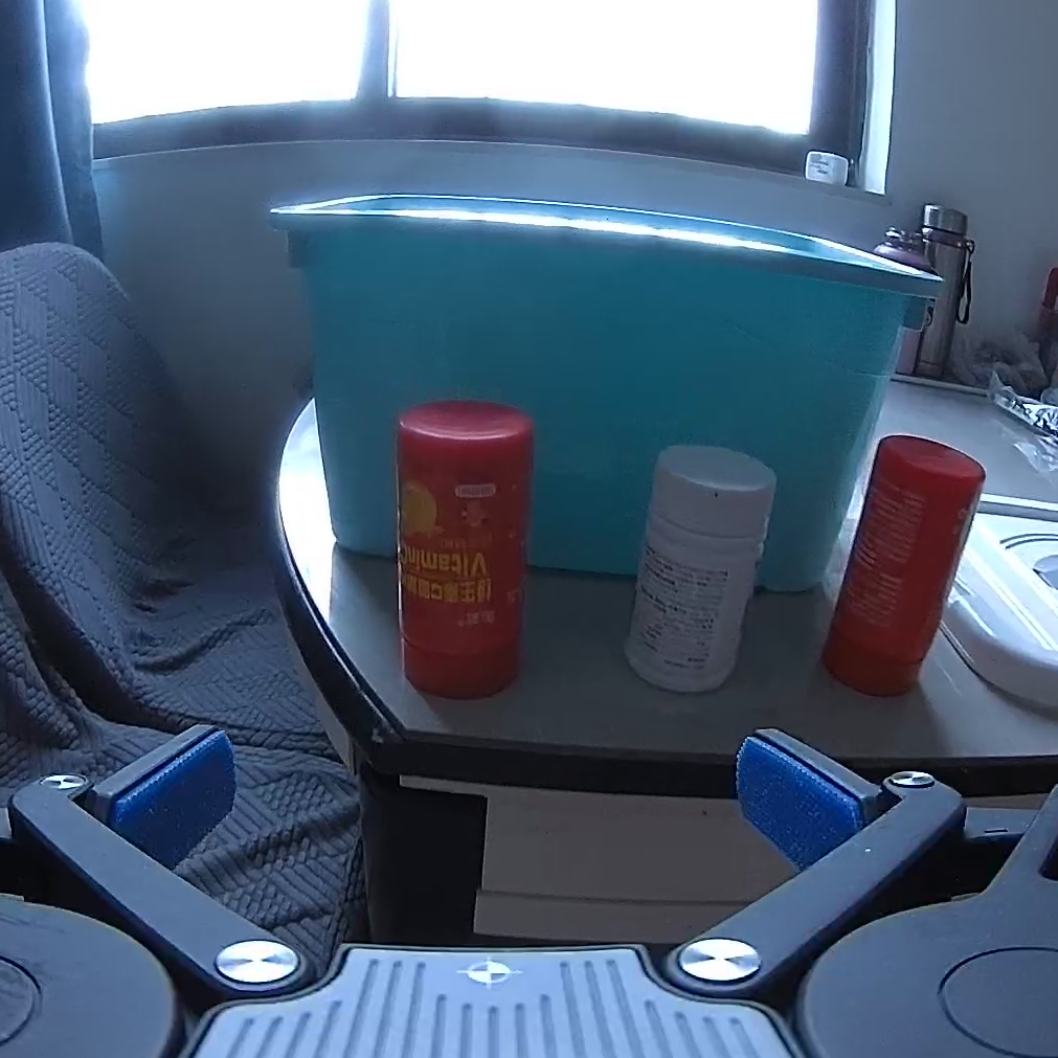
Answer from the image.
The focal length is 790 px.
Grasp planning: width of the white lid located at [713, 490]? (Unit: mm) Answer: Just about 45mm.
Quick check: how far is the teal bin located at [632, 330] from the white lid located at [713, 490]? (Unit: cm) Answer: My estimate is 9cm.
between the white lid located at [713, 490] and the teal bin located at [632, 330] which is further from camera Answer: I'd go with the teal bin.
